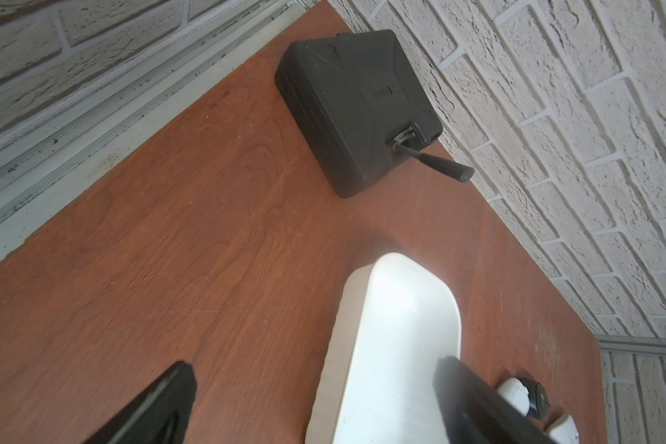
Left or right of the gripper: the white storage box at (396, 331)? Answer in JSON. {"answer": "right"}
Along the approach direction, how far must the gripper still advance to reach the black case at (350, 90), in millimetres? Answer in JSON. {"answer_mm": 307}
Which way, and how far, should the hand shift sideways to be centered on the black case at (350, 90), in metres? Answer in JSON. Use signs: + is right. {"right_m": 0.043}
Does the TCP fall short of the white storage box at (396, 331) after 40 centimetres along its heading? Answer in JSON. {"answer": false}
